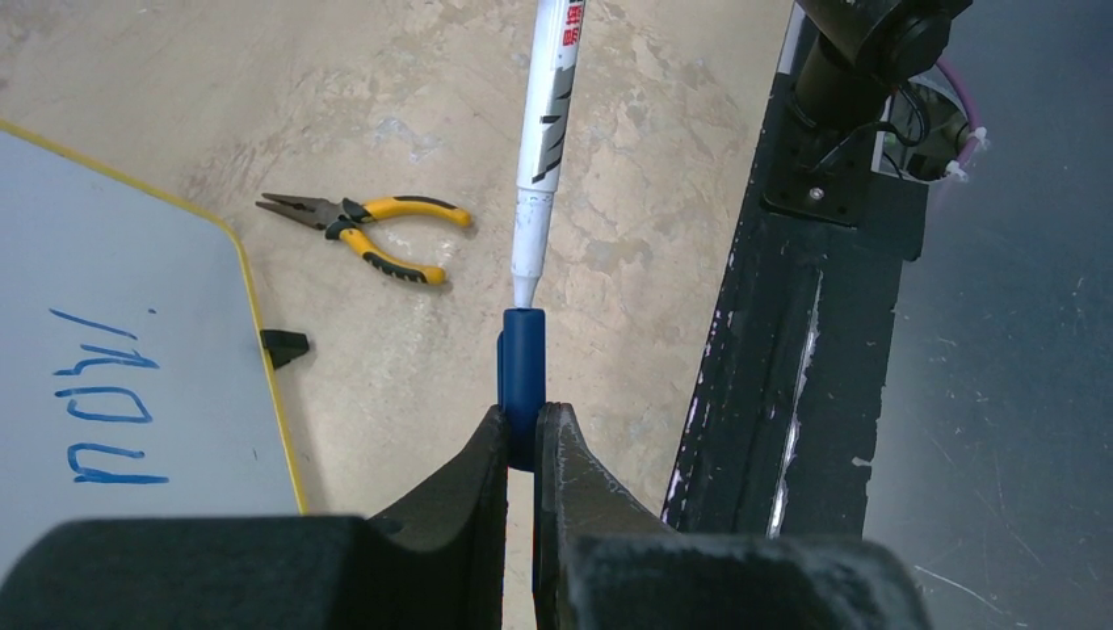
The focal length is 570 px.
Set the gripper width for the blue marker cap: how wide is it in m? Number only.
0.012
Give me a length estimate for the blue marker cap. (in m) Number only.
0.040
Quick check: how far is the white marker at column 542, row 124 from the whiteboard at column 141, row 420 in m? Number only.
0.255
